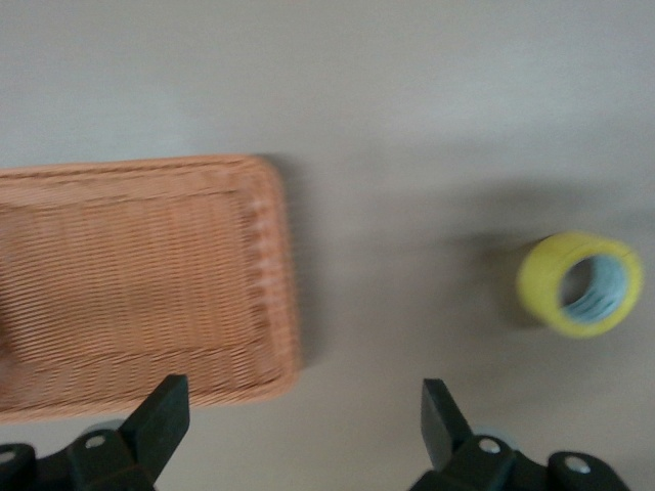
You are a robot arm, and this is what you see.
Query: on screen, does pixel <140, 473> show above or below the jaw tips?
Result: In the frame, pixel <140, 473> is below the jaw tips.
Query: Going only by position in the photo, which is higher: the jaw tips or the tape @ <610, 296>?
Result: The tape @ <610, 296> is higher in the photo.
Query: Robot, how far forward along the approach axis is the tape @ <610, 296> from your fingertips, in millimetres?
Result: About 277mm along the axis.
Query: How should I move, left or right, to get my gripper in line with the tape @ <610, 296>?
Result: That's right.
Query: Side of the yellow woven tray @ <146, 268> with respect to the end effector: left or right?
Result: For the yellow woven tray @ <146, 268>, it's left.
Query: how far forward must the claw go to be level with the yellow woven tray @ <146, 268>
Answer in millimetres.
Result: Approx. 261mm.
